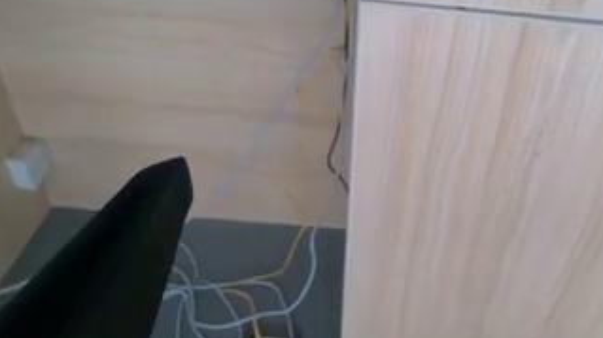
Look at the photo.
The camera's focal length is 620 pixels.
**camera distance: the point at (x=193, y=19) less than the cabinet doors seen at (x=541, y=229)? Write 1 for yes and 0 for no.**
0

